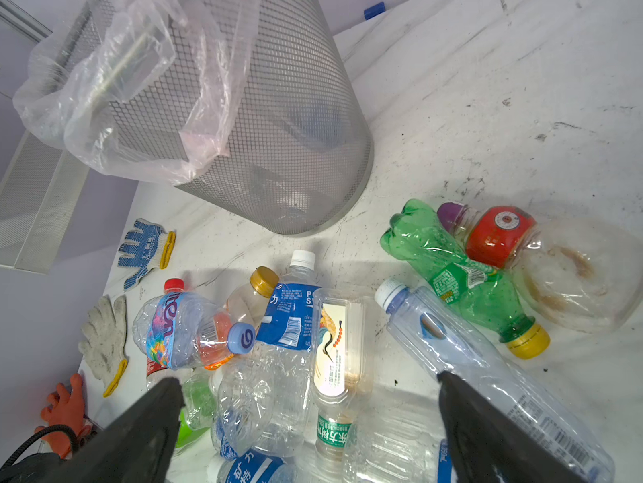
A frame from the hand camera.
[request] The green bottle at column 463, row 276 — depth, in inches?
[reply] 10.1 in
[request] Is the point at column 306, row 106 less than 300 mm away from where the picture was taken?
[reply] Yes
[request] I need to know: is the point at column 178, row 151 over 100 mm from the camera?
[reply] Yes
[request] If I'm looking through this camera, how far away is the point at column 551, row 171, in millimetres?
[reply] 278 mm
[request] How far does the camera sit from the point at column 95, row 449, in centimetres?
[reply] 6.2 cm
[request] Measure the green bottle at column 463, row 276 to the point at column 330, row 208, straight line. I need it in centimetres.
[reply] 16.5 cm
